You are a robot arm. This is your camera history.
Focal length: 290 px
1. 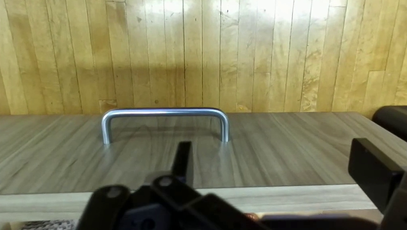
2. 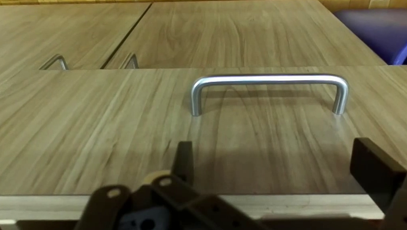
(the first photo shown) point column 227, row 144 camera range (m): 0.26
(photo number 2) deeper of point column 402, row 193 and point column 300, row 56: point column 300, row 56
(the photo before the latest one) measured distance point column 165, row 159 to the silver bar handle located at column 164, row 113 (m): 0.05
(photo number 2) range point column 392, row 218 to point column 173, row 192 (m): 0.07
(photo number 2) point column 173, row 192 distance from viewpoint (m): 0.11
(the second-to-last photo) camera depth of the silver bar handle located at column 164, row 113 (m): 0.27
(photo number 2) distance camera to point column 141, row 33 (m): 0.59
